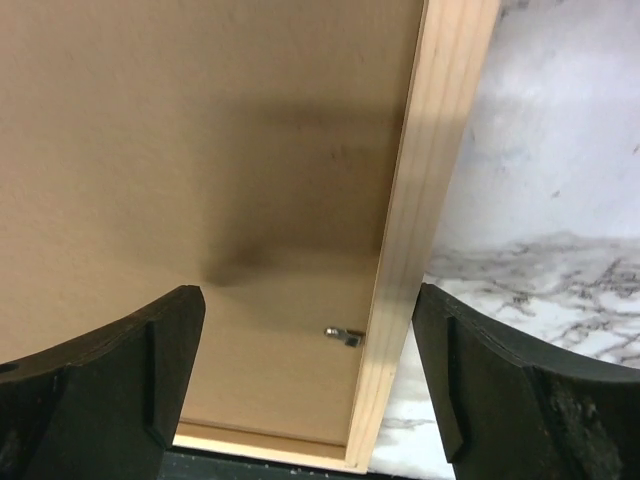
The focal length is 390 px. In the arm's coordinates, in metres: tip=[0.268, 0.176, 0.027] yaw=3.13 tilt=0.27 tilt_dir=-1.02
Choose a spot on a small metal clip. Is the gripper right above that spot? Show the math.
Small metal clip: at (350, 337)
Where the gripper would land: (310, 279)
Error right in the image ≈ 0.017 m
Error up in the image ≈ -0.033 m
Image right, in the arm's axes = (cos(yaw), sin(yaw)) = (cos(3.13), sin(3.13)) = (-1.000, 0.012)
Image up, in the arm's axes = (-sin(yaw), cos(yaw)) = (-0.012, -1.000)
Move = error right × image right + error up × image up = 0.017 × (-1.000, 0.012) + (-0.033) × (-0.012, -1.000) = (-0.017, 0.033) m
New position = tip + move = (0.268, 0.176) + (-0.017, 0.033) = (0.251, 0.209) m
Length of the move = √((-0.017)² + 0.033²) = 0.037 m
Lined up (within 0.02 m)? 0.037 ≥ 0.02, so no
